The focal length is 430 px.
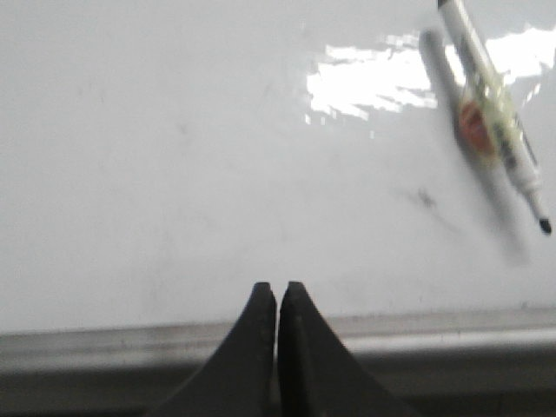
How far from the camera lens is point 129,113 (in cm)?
25.7

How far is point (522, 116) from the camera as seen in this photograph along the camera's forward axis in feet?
0.810

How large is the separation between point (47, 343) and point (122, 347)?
0.133ft

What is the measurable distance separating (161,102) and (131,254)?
0.091 meters

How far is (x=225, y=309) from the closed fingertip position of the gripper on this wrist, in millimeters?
118

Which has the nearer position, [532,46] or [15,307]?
[15,307]

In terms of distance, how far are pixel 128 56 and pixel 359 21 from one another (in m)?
0.144

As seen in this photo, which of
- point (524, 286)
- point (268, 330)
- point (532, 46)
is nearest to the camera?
point (268, 330)

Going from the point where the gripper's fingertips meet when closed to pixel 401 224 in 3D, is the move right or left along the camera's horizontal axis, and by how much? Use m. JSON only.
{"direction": "right", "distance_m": 0.067}

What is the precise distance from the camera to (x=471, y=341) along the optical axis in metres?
0.213

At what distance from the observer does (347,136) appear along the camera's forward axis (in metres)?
0.248

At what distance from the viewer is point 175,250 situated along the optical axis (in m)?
0.236

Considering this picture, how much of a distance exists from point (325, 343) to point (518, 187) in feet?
0.579

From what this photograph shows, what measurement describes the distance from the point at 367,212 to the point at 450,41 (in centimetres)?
11.8

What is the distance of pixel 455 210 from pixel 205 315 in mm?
146

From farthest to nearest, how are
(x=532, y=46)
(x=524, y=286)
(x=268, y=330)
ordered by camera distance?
(x=532, y=46) > (x=524, y=286) > (x=268, y=330)

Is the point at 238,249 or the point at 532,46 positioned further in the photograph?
the point at 532,46

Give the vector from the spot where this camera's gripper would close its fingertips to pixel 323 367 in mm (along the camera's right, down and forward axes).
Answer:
(8, -3, -42)

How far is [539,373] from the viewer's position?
220 millimetres

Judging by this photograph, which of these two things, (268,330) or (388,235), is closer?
(268,330)

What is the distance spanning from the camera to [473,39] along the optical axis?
23.7cm

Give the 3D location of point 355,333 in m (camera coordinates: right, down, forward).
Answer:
(0.039, 0.072, 0.218)

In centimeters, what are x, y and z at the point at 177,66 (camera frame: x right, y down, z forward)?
(-6.2, -7.6, 26.3)

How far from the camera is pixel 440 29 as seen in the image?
26.1 centimetres

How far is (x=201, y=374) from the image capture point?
0.071 metres

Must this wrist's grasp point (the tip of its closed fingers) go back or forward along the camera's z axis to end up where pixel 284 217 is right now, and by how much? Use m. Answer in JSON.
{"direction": "forward", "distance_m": 0.121}

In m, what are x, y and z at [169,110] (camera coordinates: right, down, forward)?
(-0.065, -0.048, 0.256)
